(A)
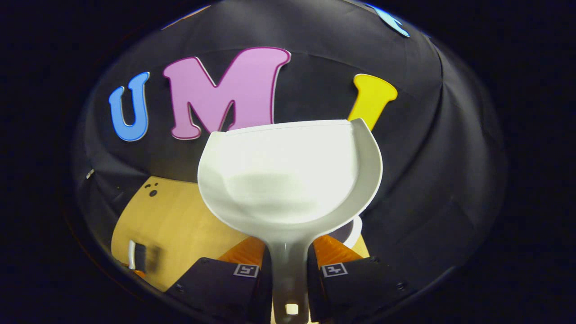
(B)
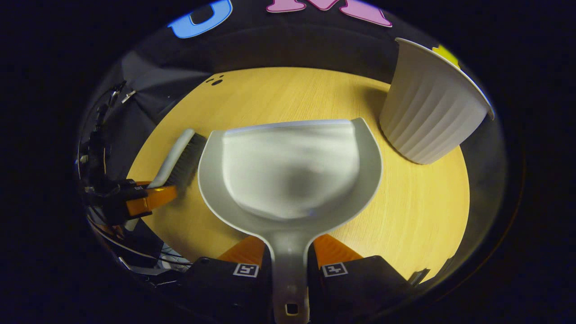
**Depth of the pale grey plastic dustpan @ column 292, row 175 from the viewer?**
16.7 cm

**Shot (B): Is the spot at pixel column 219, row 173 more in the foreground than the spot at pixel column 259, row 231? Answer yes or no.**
No

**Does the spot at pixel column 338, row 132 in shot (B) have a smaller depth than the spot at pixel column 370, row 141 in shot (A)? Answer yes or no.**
No

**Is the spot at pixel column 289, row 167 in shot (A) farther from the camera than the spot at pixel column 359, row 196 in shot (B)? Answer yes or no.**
Yes

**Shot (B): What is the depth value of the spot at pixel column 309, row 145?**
17.3 cm

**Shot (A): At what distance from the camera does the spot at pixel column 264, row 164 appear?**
17.3 cm

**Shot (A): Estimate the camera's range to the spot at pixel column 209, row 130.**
32.3 cm

